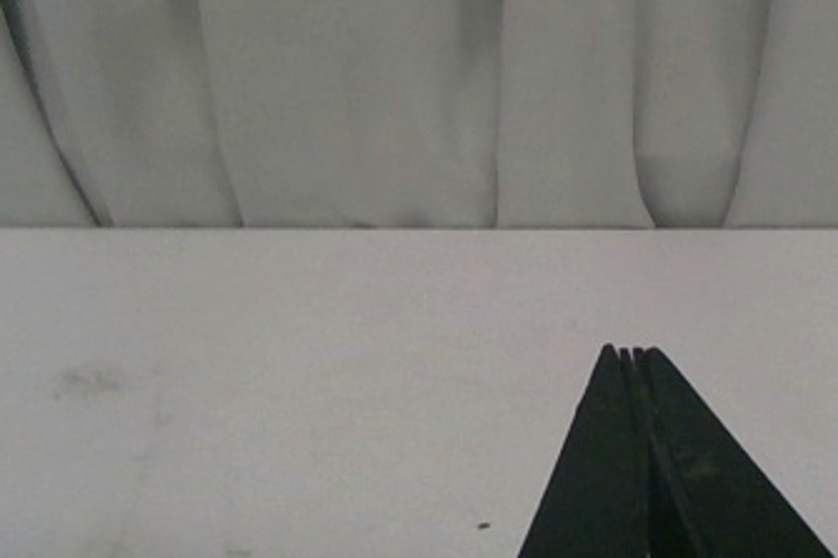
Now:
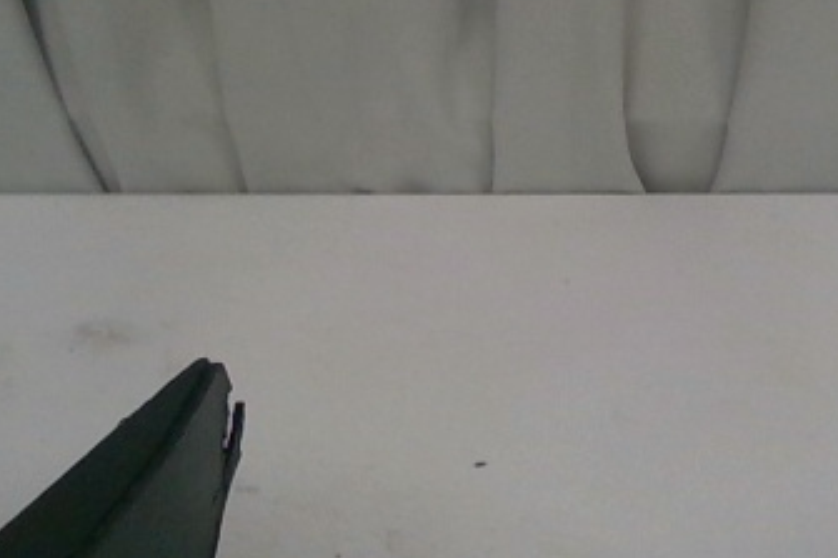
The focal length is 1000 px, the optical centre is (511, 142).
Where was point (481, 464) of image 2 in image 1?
[484, 525]
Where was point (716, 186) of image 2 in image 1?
[729, 221]
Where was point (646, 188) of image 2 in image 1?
[657, 224]
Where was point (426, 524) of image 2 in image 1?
out of view
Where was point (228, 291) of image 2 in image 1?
[222, 333]
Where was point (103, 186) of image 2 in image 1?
[95, 220]
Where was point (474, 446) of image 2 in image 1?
[476, 505]
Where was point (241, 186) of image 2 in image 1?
[237, 220]
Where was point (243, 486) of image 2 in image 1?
[234, 550]
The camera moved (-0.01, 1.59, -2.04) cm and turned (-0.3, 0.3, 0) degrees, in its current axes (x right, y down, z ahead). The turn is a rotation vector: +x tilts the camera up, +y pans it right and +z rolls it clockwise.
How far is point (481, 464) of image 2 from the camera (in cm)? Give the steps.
In image 1: (484, 525)
Lens distortion: small
Corrected for the turn = (484, 525) rotated by (0.3, -0.3, 0) degrees = (479, 519)
Parallax in y = 519 - 464 = 55 px
Pixels from centre = 519 - 142 = 377 px
Depth = (focal length * move down - pixels from centre * move ahead) / parallax = (1000 * 1.59 - 377 * (-2.04)) / 55 = (1590 - (-769.08)) / 55 = 2359.08 / 55 = 42.9 cm
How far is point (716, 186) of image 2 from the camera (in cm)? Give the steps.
In image 1: (729, 221)
Lens distortion: small
Corrected for the turn = (729, 221) rotated by (0.3, -0.3, 0) degrees = (723, 216)
Parallax in y = 216 - 186 = 30 px
Pixels from centre = 216 - 142 = 74 px
Depth = (focal length * move down - pixels from centre * move ahead) / parallax = (1000 * 1.59 - 74 * (-2.04)) / 30 = (1590 - (-150.96)) / 30 = 1740.96 / 30 = 58.0 cm
